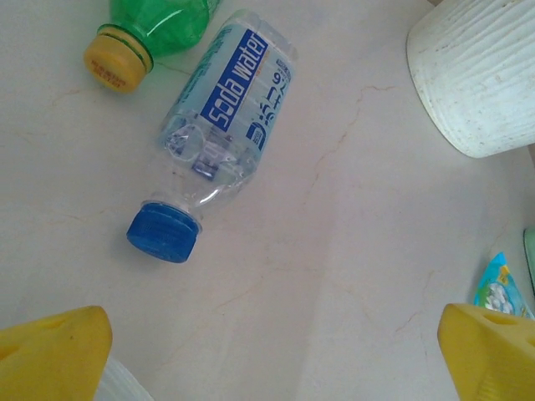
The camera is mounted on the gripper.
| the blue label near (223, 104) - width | 16 mm |
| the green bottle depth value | 178 mm |
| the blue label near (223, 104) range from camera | 172 mm |
